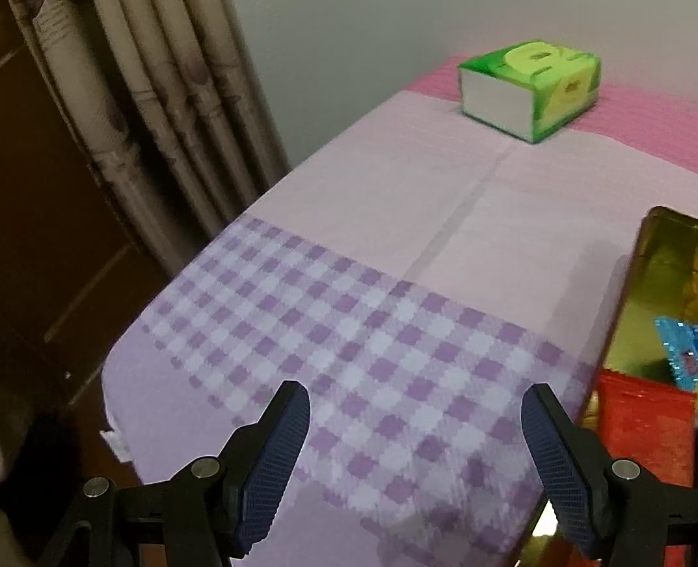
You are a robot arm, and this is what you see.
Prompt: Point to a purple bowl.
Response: not in frame

Prompt: Length of the straight line joining the surface at 456,522 and the surface at 438,489?
Response: 2.0 centimeters

Prompt: Work out how far the light blue sachet is from the camera's viewpoint.
Response: 14.9 centimeters

Prompt: What's the distance between the surface at 229,510 and the surface at 659,411?
Response: 17.8 centimeters

Prompt: Where in the image can you see a red packet?
Response: 646,428

